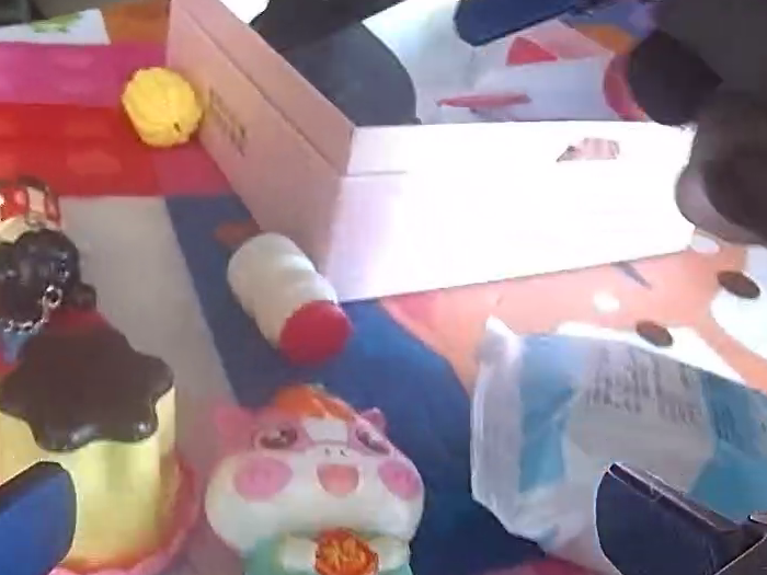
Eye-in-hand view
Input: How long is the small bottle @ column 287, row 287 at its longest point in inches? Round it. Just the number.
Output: 2
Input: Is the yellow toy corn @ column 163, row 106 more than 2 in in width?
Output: No
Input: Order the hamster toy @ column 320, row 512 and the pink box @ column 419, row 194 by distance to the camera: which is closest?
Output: hamster toy
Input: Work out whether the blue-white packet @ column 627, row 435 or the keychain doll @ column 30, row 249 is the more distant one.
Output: keychain doll
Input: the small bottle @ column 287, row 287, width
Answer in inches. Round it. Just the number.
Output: 1
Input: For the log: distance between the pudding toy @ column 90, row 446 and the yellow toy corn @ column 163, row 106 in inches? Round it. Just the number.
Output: 10
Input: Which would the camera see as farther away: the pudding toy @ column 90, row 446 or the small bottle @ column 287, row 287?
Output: small bottle
